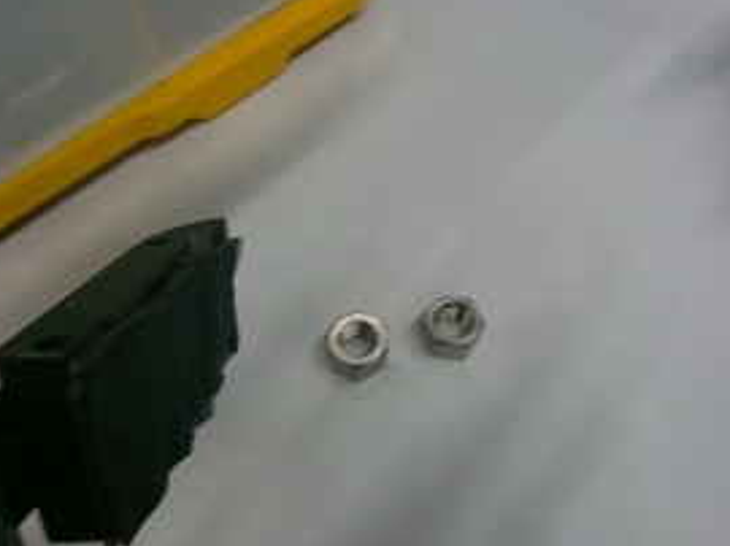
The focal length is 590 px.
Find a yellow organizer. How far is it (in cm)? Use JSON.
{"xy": [82, 22], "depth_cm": 21.0}
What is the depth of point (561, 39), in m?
0.34
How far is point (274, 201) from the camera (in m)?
0.25
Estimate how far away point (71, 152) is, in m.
0.23
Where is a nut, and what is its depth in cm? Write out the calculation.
Position in the image: (452, 320)
Edges: (454, 298), (454, 358)
Size in the image = 358 - 298 = 60 px
Actual size ≈ 2.2 cm
Distance from the camera = focal length * actual size / size in the image = 590 * 2.2 / 60 = 21.6 cm
